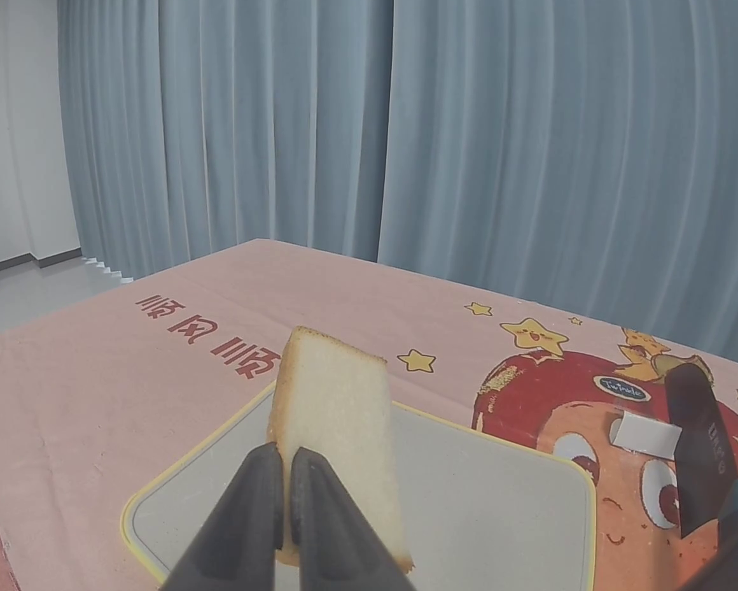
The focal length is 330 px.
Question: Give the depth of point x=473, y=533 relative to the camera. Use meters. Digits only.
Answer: 0.170

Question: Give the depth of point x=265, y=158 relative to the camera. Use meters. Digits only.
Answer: 1.193

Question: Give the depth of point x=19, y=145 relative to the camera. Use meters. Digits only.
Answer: 1.652

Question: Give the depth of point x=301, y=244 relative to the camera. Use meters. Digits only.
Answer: 1.229

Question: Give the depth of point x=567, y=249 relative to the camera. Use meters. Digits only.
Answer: 0.852

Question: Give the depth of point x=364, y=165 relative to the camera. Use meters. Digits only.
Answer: 0.989

